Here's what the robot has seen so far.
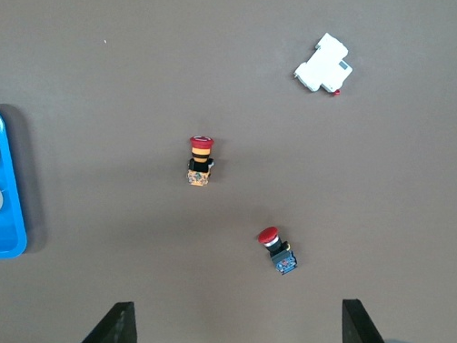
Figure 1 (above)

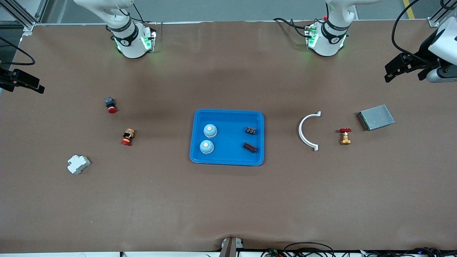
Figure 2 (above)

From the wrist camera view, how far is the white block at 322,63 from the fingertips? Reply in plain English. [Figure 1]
The Euclidean distance from the gripper fingertips to the white block at 322,63 is 17.4 inches.
